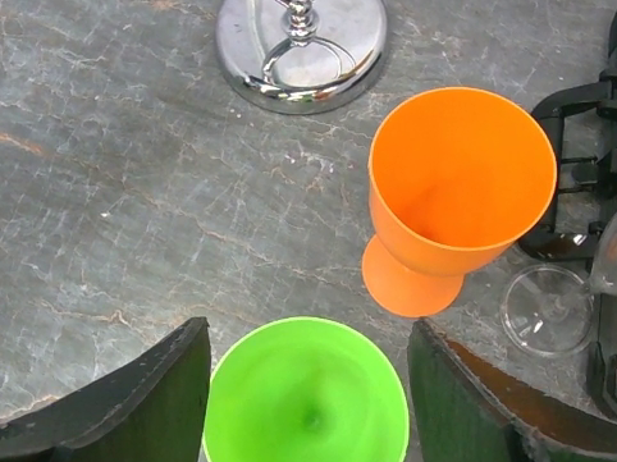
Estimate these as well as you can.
<question>To bring the green cup at column 307, row 403 to the orange cup at column 462, row 155, should the robot move it toward the left or the right side of the image?</question>
<answer>right</answer>
<question>Using the green cup at column 307, row 403 as the anchor, which vertical direction in the image is the orange cup at column 462, row 155? Answer up or down.</question>
<answer>up</answer>
